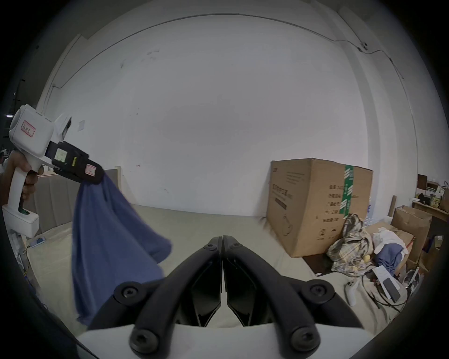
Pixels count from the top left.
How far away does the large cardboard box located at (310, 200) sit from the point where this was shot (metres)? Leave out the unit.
0.52
